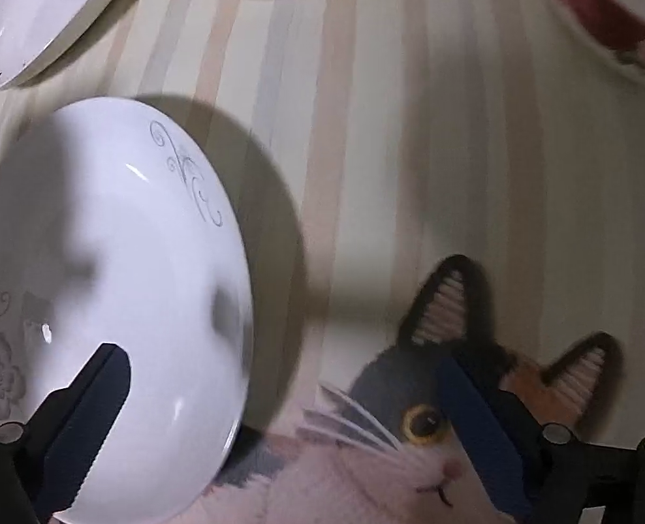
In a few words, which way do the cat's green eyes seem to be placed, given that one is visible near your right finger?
The visible eye is yellow-orange, not green.
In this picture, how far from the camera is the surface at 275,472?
approximately 159 mm
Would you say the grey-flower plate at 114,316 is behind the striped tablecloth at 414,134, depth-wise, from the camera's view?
yep
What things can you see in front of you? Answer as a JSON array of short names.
["white dish with grey floral design", "striped cloth", "cat-shaped item or cat picture", "partly visible white dish", "partly visible red and white object"]
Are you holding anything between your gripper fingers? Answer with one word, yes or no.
No
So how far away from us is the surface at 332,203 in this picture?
approximately 165 mm
